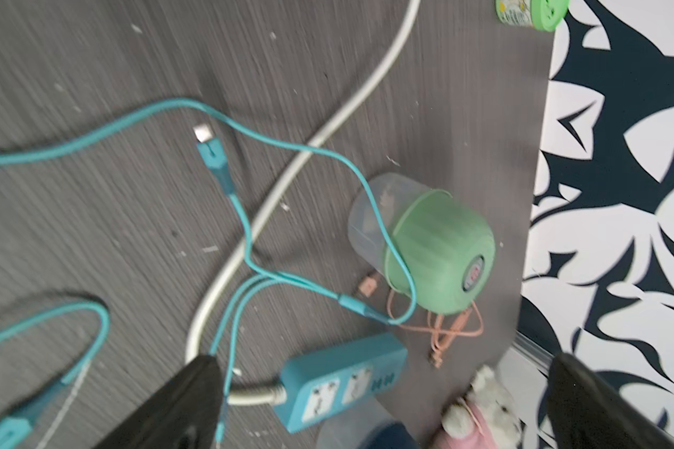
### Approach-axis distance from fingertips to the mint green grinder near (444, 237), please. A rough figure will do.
about 0.15 m

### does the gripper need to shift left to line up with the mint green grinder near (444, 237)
nope

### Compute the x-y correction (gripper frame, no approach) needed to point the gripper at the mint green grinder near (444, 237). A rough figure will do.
0.05 m to the right and 0.07 m down

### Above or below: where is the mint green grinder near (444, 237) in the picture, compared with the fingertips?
above

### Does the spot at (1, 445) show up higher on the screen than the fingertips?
nope

